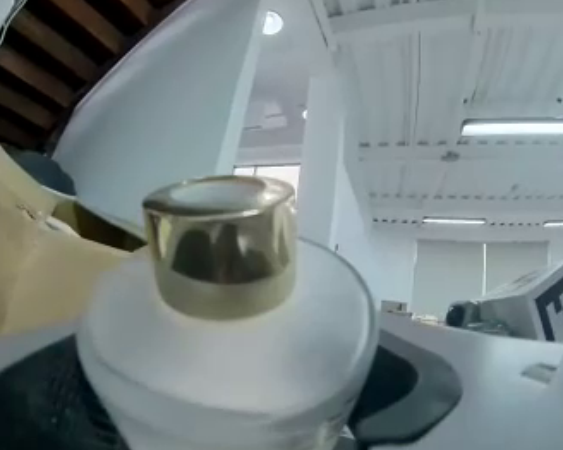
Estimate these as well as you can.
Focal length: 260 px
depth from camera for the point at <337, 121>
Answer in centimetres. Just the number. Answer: 172.4
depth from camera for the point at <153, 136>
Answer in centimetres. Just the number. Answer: 105.8
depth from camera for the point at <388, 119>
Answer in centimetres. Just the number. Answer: 268.6
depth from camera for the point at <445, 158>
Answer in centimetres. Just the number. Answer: 255.7
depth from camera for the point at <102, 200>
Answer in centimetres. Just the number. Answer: 108.5
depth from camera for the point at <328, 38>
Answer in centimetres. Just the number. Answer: 151.5
